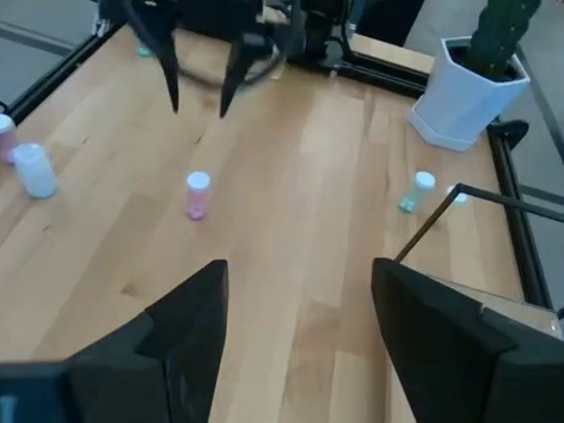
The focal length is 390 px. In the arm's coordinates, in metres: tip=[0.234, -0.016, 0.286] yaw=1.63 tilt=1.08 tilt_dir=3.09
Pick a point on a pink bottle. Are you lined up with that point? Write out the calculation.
Pink bottle: at (197, 195)
Where the gripper would land if it went straight down: below the picture
Offset right in the picture ≈ -0.046 m
Offset up in the picture ≈ 0.248 m
Picture right, in the arm's axes = (cos(yaw), sin(yaw)) = (cos(1.63), sin(1.63)) = (-0.059, 0.998)
Picture up, in the arm's axes = (-sin(yaw), cos(yaw)) = (-0.998, -0.059)
Move = offset right · picture right + offset up · picture up = -0.046 · (-0.059, 0.998) + 0.248 · (-0.998, -0.059) = (-0.245, -0.061) m
Goal = tip + move = (0.234, -0.016) + (-0.245, -0.061) = (-0.011, -0.077) m
Distance to move = √((-0.245)² + (-0.061)²) = 0.252 m
Lined up (within 0.02 m)? 0.252 ≥ 0.02, so no
